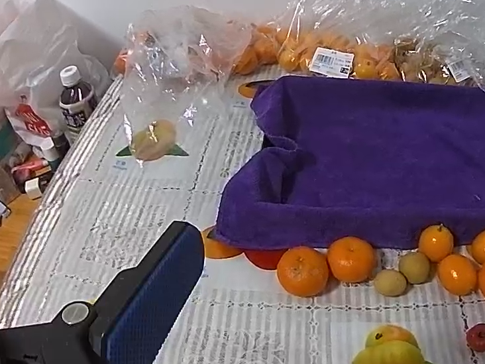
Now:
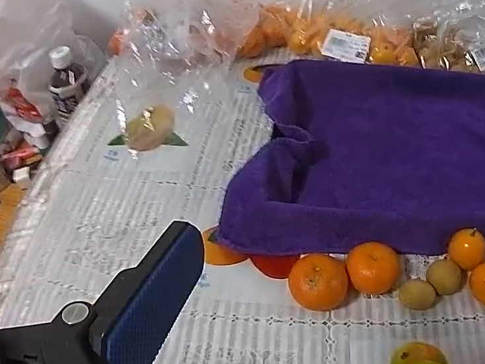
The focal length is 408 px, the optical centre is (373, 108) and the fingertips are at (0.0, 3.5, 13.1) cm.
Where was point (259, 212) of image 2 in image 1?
[251, 212]
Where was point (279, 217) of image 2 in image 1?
[270, 216]
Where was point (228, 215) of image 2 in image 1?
[224, 215]
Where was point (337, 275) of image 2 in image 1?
[318, 265]
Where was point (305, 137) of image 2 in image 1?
[293, 146]
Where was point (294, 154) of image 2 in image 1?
[283, 161]
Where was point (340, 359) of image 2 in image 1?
[321, 338]
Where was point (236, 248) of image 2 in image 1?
[232, 244]
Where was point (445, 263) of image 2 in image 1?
[416, 255]
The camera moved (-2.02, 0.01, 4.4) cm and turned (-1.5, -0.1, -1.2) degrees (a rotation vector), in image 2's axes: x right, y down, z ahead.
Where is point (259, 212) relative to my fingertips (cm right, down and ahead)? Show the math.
Match in image 1: (251, 212)
Lens distortion: too large to triangulate
Depth by eye ≈ 28.7 cm
Right of the camera ≈ -8.5 cm
Down from the camera ≈ 7.7 cm
Offset = (right, down, depth) - fingertips = (-8.5, 7.7, 28.7) - (0.0, 3.5, 13.1) = (-8.5, 4.2, 15.6) cm
Between the fingers? no
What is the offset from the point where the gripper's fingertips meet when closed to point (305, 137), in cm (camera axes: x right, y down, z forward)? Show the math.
Match in image 1: (293, 146)
Lens distortion: too large to triangulate
Depth by eye ≈ 35.8 cm
Right of the camera = (x - centre x) × depth / focal length = (305 - 373) × 35.8 / 408 = -6.0 cm
Down from the camera = (y - centre y) × depth / focal length = (137 - 108) × 35.8 / 408 = 2.5 cm
Offset = (right, down, depth) - fingertips = (-6.0, 2.5, 35.8) - (0.0, 3.5, 13.1) = (-6.0, -1.0, 22.7) cm
Between the fingers? no
